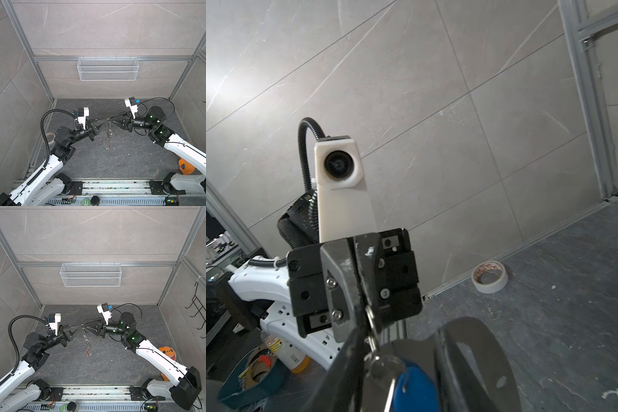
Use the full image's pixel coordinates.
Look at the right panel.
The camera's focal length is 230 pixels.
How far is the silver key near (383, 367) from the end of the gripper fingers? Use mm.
18

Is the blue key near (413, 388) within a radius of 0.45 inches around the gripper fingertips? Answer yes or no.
No

